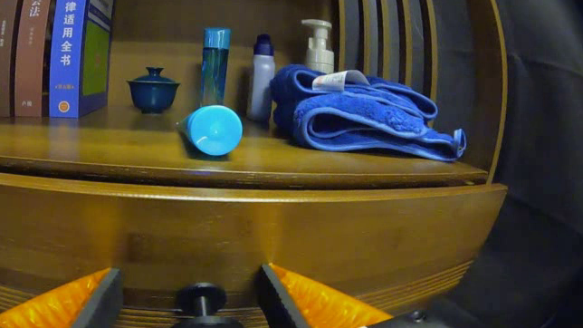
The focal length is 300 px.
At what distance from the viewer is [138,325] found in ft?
0.416

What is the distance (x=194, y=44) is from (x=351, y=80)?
0.297 meters

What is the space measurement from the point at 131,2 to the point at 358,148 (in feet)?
1.409

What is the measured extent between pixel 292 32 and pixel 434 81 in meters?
0.283

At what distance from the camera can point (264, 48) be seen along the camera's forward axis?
0.383m

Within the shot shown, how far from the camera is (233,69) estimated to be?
462mm

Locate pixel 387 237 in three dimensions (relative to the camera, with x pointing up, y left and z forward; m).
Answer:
(-0.051, -0.063, 0.175)

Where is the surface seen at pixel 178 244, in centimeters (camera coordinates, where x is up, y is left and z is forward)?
(-4.4, 5.0, 12.6)

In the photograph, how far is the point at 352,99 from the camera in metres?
0.241

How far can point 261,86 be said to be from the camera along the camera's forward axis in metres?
0.389

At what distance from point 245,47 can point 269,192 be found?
0.399 m

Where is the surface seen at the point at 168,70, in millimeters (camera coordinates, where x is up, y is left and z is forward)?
(174, 187, 422)

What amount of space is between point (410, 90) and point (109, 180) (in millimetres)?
283

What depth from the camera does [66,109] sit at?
0.824 feet

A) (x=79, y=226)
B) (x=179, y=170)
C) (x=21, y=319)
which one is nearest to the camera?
(x=21, y=319)

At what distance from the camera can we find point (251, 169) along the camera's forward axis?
6.24 inches

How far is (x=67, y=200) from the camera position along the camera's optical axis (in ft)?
0.333

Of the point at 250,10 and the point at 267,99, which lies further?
the point at 250,10

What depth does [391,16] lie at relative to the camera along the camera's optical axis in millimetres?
373

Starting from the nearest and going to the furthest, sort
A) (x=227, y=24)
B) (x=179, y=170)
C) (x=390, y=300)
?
(x=179, y=170) → (x=390, y=300) → (x=227, y=24)

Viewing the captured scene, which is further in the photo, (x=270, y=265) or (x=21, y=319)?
(x=270, y=265)

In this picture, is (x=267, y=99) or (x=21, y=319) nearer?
(x=21, y=319)

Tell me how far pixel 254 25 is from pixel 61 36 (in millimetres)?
319
